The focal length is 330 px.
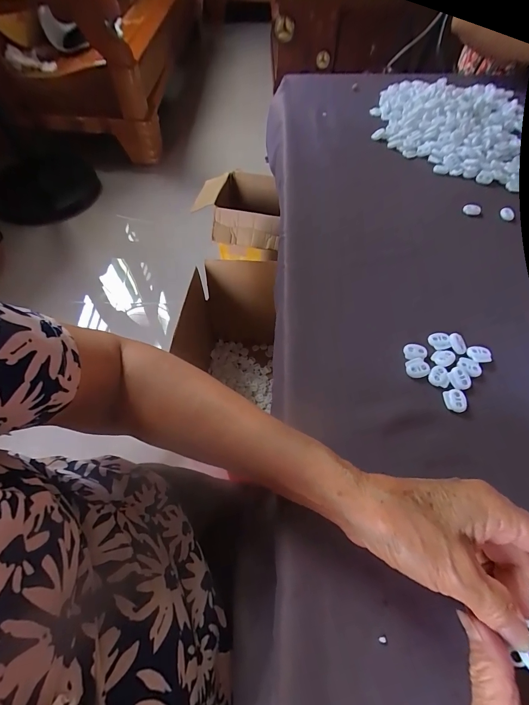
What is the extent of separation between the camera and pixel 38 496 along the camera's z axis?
193 millimetres

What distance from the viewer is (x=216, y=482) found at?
1.316 ft

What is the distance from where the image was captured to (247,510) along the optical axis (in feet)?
1.244

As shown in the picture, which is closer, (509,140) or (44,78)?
(509,140)

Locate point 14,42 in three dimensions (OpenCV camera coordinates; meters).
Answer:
(-0.890, -1.106, 1.193)

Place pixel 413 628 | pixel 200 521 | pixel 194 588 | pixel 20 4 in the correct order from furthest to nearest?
pixel 20 4 → pixel 200 521 → pixel 194 588 → pixel 413 628

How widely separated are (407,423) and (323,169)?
0.434 m

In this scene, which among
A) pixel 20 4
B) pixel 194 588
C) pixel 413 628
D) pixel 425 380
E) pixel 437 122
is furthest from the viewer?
pixel 20 4

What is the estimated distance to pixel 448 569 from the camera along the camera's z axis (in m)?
0.177

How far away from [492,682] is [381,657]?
0.218 feet

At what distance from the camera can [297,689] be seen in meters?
0.211

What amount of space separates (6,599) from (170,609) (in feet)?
0.402

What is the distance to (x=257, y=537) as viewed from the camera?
1.187 ft

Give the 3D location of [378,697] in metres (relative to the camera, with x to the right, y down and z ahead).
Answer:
(0.071, 0.214, 0.208)

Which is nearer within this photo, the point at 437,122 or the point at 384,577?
the point at 384,577

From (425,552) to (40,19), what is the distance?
176.1cm

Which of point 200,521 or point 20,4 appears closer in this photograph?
point 200,521

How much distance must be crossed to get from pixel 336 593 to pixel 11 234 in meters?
1.552

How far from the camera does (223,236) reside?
3.357 ft

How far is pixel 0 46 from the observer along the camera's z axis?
1.120 meters

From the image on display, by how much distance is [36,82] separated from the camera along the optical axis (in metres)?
1.220

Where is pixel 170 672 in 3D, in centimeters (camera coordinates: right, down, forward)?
(-6.1, 20.7, 21.7)

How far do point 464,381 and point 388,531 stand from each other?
0.638 ft
